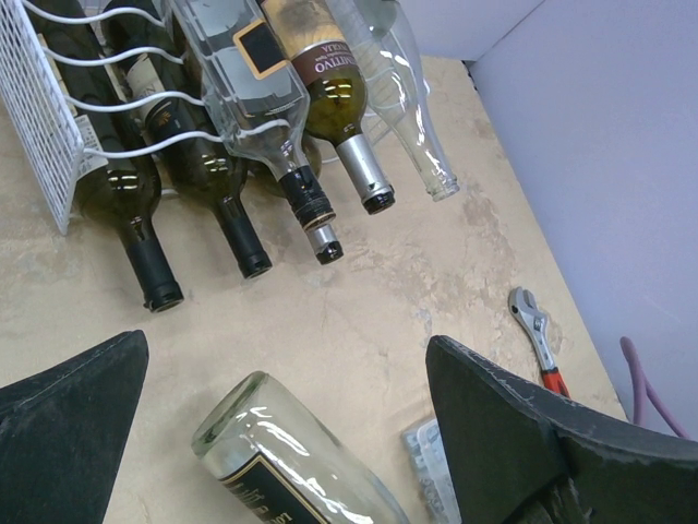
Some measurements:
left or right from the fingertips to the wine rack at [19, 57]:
left
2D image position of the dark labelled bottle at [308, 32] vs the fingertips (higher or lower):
higher
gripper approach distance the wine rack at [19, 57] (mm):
245
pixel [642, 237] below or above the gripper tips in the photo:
above
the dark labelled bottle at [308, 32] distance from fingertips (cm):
33.5
